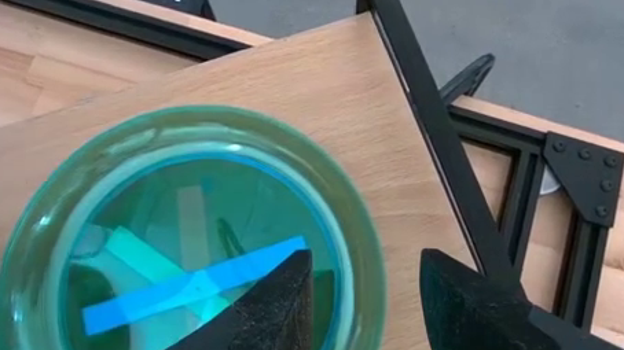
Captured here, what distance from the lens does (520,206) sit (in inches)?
13.07

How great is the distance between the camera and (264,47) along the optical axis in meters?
0.231

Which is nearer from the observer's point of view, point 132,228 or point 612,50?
point 132,228

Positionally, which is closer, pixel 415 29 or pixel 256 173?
pixel 256 173

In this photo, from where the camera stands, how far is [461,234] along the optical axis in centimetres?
20.1

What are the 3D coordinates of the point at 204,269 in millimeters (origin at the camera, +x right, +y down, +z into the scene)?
(-47, 42, 198)

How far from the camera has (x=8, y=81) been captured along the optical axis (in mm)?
402

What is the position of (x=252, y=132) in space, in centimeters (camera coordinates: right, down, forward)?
(-2.7, -1.9, 20.7)

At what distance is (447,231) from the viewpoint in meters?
0.202

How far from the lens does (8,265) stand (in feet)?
0.628

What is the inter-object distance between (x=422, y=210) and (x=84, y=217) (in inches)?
5.98

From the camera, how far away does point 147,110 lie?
224 mm

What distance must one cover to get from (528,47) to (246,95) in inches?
51.46

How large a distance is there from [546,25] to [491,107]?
1170 millimetres

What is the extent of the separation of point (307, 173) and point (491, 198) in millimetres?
207

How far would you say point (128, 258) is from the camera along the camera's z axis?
0.655ft

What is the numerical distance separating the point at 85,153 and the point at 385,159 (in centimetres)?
13.6

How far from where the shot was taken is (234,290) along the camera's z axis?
19.4 centimetres

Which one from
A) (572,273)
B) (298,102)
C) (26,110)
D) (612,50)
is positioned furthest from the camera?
(612,50)

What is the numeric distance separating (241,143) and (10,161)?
4.49 inches

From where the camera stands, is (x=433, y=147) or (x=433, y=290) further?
(x=433, y=147)

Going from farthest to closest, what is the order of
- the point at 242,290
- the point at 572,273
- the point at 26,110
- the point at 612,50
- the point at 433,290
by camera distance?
1. the point at 612,50
2. the point at 26,110
3. the point at 572,273
4. the point at 242,290
5. the point at 433,290

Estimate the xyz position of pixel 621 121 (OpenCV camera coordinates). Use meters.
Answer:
(0.872, -0.151, 1.219)
